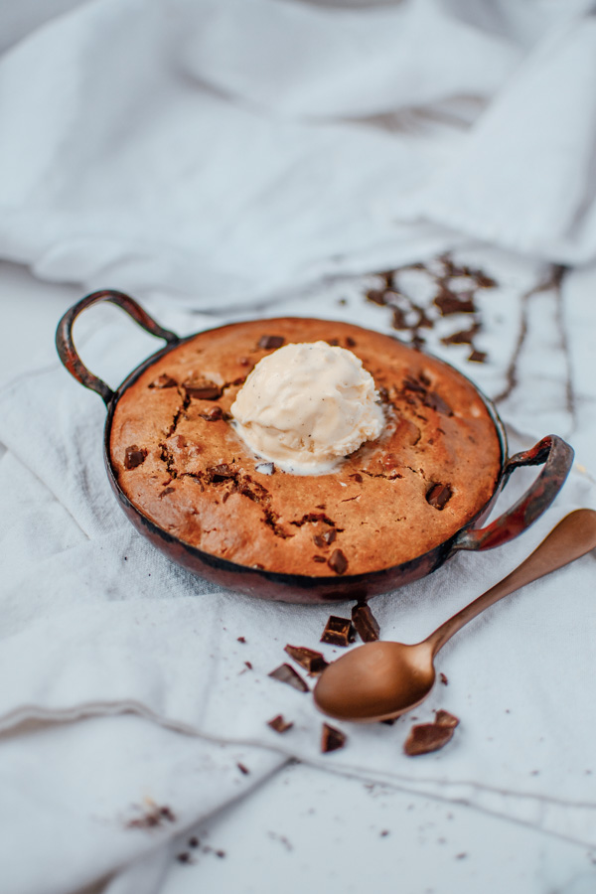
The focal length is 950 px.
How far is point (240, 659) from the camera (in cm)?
35.6
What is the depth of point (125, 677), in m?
0.33
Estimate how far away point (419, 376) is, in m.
0.43
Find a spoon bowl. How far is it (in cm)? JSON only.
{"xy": [376, 681], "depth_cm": 34.4}
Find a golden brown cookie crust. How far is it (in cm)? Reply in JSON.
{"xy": [304, 509], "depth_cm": 36.2}
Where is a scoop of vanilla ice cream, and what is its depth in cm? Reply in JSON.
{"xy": [308, 407], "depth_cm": 37.0}
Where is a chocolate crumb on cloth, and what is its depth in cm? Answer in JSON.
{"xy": [430, 734], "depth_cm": 33.5}
